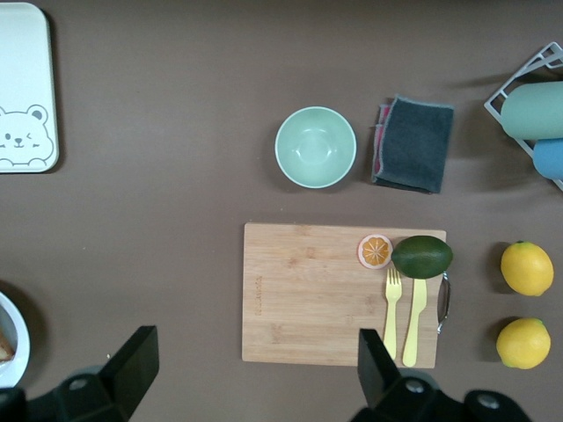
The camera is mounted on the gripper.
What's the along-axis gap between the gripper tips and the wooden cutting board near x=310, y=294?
39.0 cm
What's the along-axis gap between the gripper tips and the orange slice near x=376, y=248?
38.4 cm
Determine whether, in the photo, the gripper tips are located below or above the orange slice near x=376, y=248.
below
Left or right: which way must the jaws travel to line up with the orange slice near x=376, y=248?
right
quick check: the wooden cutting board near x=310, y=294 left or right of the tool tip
right
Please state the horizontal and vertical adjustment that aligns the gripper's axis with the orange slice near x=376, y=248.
right: 16.4 cm, down: 4.3 cm
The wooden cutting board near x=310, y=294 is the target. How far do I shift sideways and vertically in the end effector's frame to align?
right: 5.8 cm, down: 12.3 cm
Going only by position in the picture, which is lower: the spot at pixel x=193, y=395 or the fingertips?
the spot at pixel x=193, y=395
